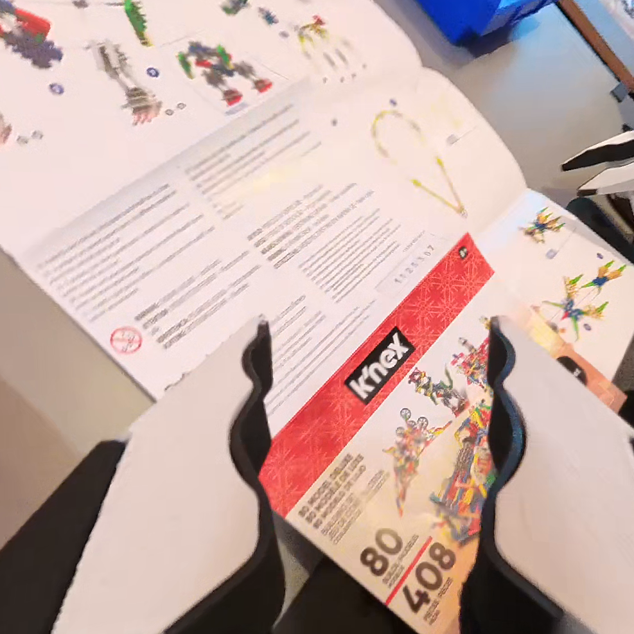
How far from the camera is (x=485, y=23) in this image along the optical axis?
19.01 inches

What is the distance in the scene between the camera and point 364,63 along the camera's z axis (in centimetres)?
43.6

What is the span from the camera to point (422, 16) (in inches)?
20.32

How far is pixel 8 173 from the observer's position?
284mm

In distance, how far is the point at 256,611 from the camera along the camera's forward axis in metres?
0.068

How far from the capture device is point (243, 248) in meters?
0.316

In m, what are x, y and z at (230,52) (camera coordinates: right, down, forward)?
(-0.052, -0.174, 0.383)

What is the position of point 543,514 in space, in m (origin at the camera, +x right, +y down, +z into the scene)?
(0.034, 0.029, 0.070)

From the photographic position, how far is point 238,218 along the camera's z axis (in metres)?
0.324

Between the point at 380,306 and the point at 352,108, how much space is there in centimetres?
16.4

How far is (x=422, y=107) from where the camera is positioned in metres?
0.444

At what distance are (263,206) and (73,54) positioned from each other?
12.8 cm

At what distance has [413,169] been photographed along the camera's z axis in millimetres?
407

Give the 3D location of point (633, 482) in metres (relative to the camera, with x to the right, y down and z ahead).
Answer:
(0.050, 0.026, 0.073)

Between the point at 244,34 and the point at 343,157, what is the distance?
10.8 cm
